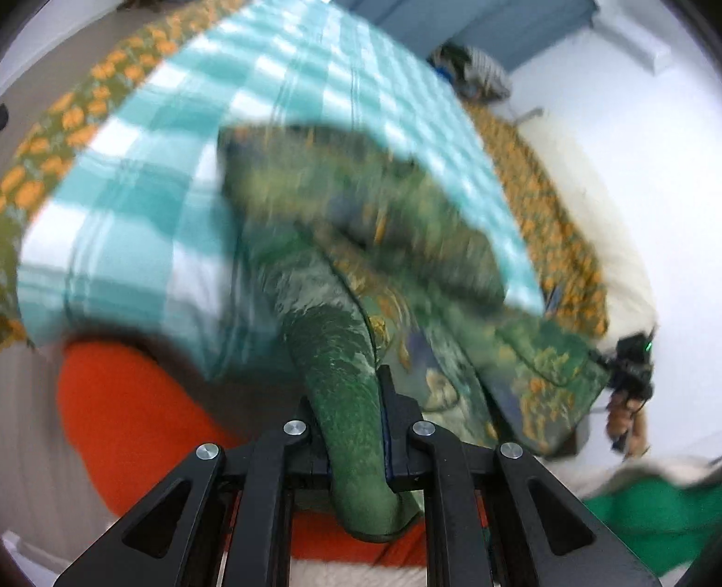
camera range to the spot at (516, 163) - 47.7 in
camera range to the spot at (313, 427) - 3.3 in
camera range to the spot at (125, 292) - 7.1 in
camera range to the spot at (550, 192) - 46.7 in
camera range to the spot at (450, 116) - 41.9 in
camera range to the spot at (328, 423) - 3.2 in
